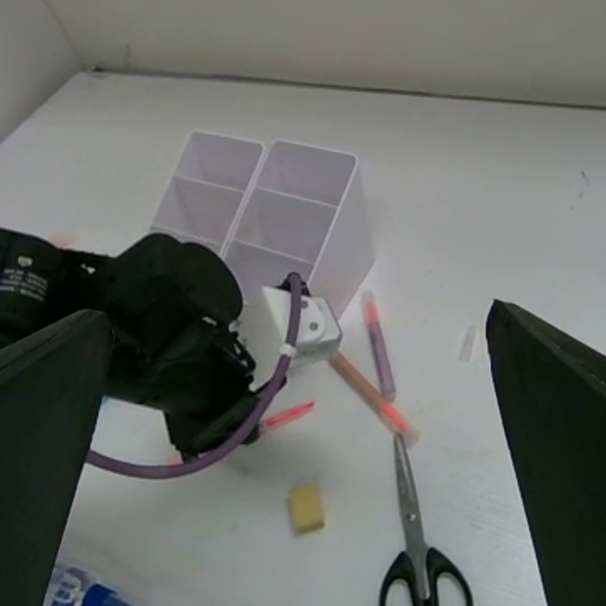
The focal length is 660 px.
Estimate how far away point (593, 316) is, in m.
0.585
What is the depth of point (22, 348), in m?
0.115
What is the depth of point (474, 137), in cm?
78.8
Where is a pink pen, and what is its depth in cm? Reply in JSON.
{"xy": [371, 313], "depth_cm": 63.0}
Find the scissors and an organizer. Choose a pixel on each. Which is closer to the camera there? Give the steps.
Scissors: at (419, 565), depth ≈ 46.6 cm
Organizer: at (281, 212), depth ≈ 63.1 cm
Depths: 46.6 < 63.1
Closer: scissors
